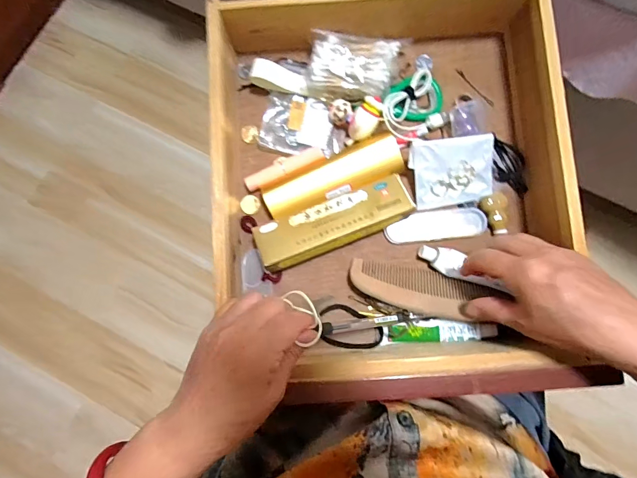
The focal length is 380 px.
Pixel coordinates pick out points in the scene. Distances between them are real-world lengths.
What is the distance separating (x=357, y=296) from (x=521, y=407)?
0.643 feet

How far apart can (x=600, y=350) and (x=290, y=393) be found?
0.735ft

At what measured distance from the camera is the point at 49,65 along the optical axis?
0.935 m

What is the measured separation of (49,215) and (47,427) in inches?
17.74

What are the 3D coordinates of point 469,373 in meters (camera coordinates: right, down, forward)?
(0.119, 0.106, 0.301)

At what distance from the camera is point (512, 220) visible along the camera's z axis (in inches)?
15.36

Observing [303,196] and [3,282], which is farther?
[3,282]

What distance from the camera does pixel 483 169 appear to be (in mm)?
381

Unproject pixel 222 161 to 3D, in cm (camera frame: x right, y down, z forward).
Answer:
(-8.6, -7.0, 34.2)

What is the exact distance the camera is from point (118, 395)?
80.2 cm

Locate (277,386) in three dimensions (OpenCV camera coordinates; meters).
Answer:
(-0.028, 0.103, 0.265)

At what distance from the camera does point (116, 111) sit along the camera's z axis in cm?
93.1

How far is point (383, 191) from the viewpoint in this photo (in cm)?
37.1

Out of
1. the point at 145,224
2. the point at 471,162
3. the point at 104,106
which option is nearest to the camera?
the point at 471,162

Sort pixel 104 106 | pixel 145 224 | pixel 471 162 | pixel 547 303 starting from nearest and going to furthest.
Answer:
pixel 547 303, pixel 471 162, pixel 145 224, pixel 104 106

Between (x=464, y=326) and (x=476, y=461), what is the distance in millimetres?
121

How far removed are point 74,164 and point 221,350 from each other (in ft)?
2.854

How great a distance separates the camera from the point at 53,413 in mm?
787

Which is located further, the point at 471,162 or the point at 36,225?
the point at 36,225

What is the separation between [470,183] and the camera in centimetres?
38.5

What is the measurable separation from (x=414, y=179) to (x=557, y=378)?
0.688 feet

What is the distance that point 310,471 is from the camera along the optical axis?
27.1 centimetres

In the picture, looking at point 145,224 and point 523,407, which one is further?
point 145,224
